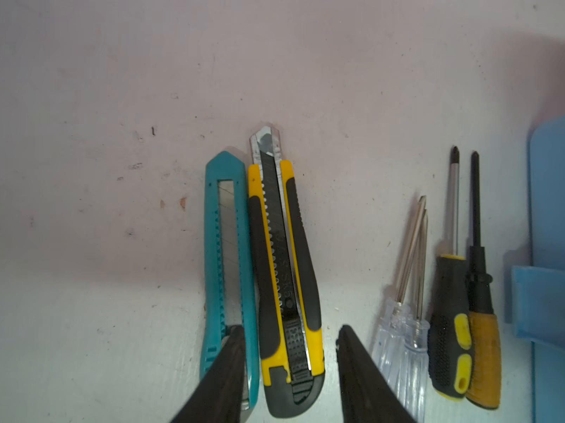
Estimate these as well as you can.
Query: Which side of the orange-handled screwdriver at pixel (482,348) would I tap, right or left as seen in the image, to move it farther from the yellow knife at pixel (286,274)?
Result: left
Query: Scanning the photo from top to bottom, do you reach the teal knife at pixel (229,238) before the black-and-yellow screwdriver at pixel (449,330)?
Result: yes
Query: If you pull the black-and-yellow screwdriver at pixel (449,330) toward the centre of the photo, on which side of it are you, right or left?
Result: left
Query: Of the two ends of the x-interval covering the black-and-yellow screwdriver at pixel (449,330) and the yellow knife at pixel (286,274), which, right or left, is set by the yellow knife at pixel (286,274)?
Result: left
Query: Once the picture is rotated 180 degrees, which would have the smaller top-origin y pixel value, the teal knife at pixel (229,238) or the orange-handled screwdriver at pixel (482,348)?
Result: the orange-handled screwdriver
